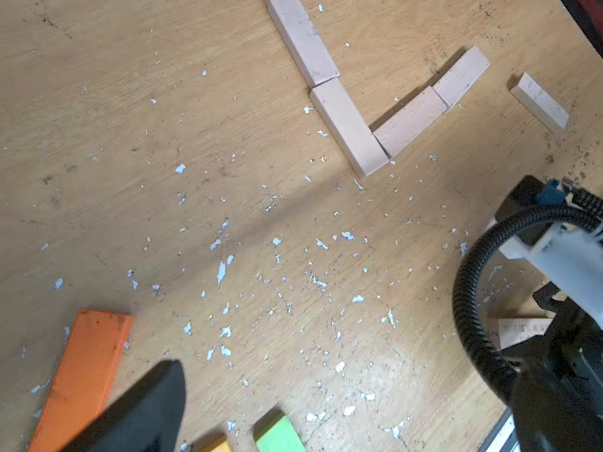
the orange block near 86,372 horizontal side vs hand:
Left.
sideways move to the plain plank near 407,123:
6.6 centimetres right.
camera range to the plain plank near 407,123:
34.6 centimetres.
forward reach from fingertips to the orange block near 86,372:
7.8 centimetres.
